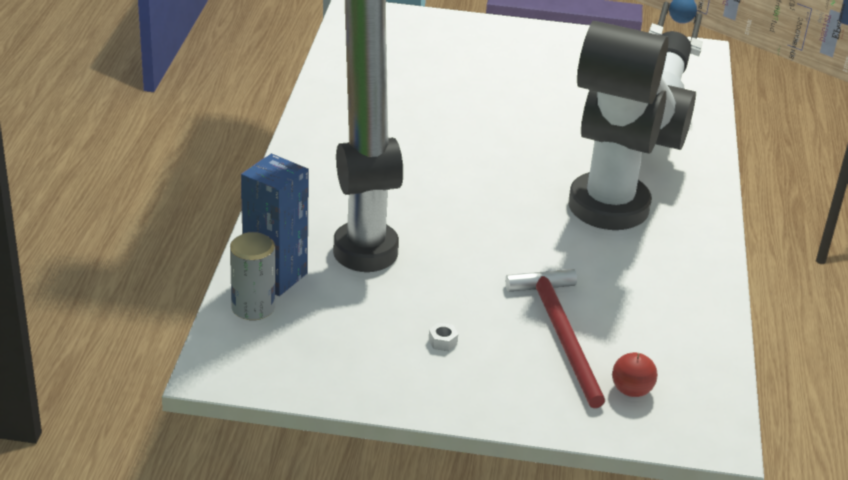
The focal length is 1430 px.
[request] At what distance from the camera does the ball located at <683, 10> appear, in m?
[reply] 2.70 m
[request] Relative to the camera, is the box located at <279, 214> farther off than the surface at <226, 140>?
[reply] no
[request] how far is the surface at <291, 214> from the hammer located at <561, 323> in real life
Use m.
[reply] 0.44 m
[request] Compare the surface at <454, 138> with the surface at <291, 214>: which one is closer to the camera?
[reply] the surface at <291, 214>
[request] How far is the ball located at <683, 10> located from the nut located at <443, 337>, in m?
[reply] 0.94 m
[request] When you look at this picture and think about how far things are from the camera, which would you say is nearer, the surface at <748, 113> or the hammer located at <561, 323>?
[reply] the hammer located at <561, 323>
